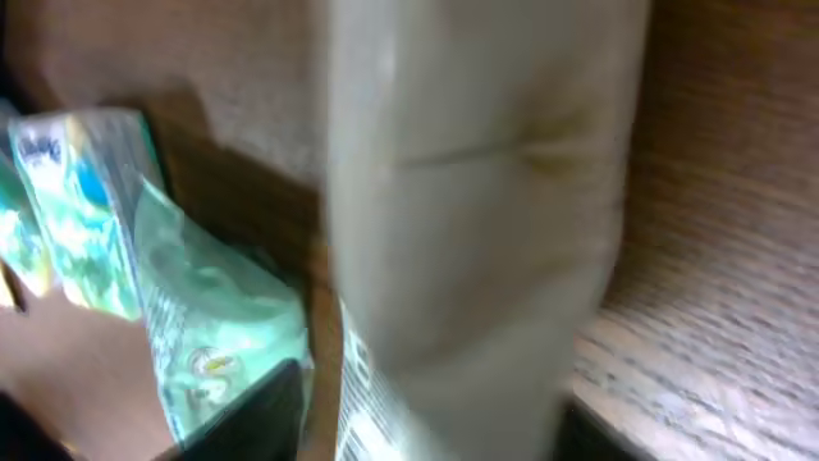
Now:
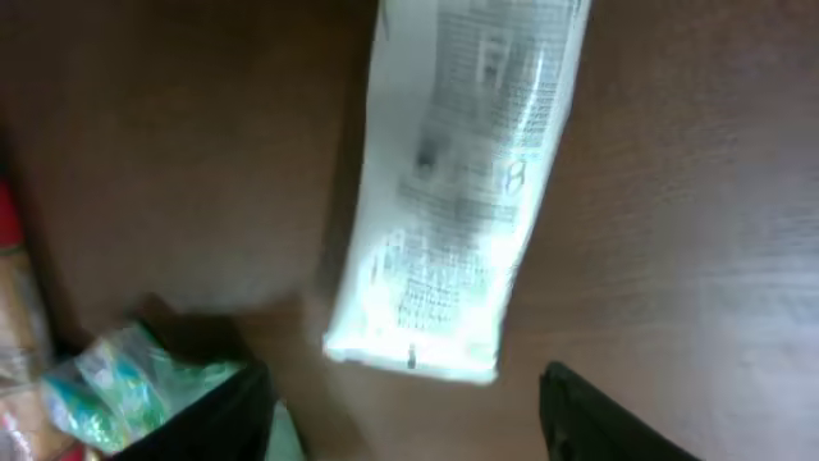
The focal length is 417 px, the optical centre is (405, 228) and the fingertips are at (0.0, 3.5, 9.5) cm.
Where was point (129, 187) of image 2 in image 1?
out of view
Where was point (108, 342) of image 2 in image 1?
[75, 119]
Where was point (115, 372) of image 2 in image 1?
[71, 173]
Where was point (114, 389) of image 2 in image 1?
[56, 197]
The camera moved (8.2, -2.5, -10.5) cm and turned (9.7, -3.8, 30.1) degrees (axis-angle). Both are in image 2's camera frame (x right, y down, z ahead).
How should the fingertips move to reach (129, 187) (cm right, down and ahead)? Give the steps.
Match in image 1: out of view, so can't triangulate
Depth by eye: about 22.8 cm
Right of the camera: about -15.3 cm
Down from the camera: about -2.3 cm
From the fingertips = (right, down, depth) - fingertips = (-15.3, -2.3, 22.8) - (0.0, 3.5, 9.5) = (-15.3, -5.8, 13.3) cm
Between the fingers? no
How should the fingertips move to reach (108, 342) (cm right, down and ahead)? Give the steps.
Match in image 1: (75, 119)
Lens distortion: small, but the parallax is too slight for a reliable depth
Depth by eye: about 24.9 cm
Right of the camera: about -18.0 cm
Down from the camera: about 6.9 cm
From the fingertips = (right, down, depth) - fingertips = (-18.0, 6.9, 24.9) - (0.0, 3.5, 9.5) = (-18.0, 3.4, 15.4) cm
Between the fingers? no
